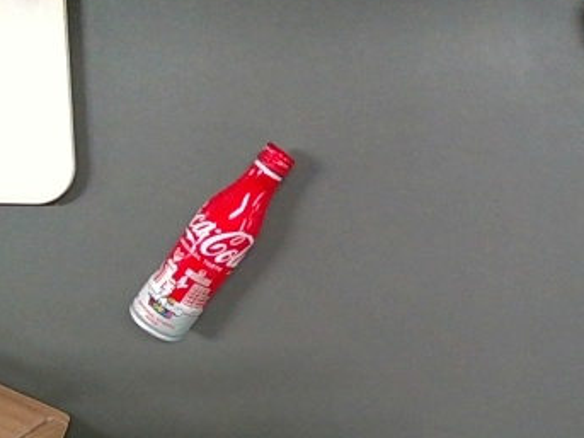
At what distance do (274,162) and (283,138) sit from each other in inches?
1.60

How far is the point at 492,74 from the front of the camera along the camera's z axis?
1.789 ft

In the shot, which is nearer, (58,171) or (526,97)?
(526,97)

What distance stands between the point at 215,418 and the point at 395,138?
301 mm

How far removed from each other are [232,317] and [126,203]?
137 millimetres

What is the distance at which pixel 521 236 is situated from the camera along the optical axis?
0.549 metres

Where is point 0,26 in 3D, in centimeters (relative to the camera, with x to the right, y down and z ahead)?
(-24.7, -16.4, 61.5)

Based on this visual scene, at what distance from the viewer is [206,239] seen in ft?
1.776

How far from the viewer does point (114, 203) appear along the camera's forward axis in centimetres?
60.8

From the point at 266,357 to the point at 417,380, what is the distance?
0.138 m

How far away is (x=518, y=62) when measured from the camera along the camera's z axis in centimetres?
54.1

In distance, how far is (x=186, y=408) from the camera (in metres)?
0.610

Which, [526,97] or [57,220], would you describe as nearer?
[526,97]

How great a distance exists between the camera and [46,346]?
2.062 ft

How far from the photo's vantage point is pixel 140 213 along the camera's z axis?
1.986 ft

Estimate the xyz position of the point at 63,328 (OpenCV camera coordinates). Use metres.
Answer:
(-0.205, 0.100, 0.625)

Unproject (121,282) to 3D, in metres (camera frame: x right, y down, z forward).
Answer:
(-0.150, 0.058, 0.612)

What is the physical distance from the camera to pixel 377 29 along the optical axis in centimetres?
56.0

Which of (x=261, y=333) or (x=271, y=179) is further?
(x=261, y=333)

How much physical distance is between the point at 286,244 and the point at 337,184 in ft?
0.227

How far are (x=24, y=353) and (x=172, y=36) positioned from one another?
31.6 centimetres
